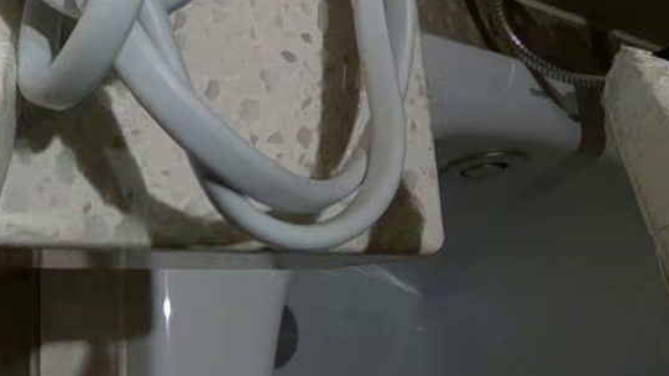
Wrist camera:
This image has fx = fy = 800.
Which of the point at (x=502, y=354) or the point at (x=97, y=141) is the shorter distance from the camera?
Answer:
The point at (x=97, y=141).
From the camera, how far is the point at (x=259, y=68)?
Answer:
Approx. 16.1 cm.
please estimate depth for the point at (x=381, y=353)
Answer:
Approx. 94.8 cm.
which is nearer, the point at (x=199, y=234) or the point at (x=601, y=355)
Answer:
The point at (x=199, y=234).
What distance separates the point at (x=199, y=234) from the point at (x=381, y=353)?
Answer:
Approx. 82.5 cm.
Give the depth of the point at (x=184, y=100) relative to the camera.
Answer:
Approx. 9.9 cm.
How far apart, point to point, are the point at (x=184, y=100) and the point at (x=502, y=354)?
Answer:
Approx. 87.7 cm.
